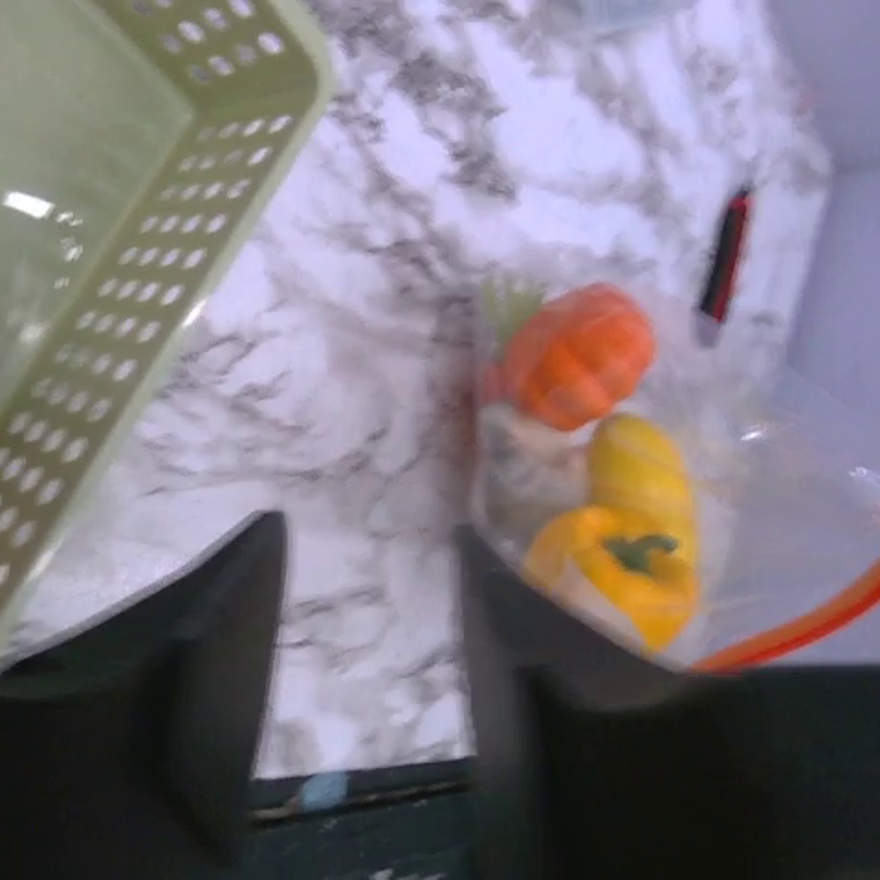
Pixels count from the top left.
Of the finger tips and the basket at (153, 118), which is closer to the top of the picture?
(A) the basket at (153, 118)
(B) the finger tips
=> (A)
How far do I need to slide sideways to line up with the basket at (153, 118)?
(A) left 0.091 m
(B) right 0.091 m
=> (A)
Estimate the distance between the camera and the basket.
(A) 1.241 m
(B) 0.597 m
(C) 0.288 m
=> (C)
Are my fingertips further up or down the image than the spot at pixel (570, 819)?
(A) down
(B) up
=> (B)
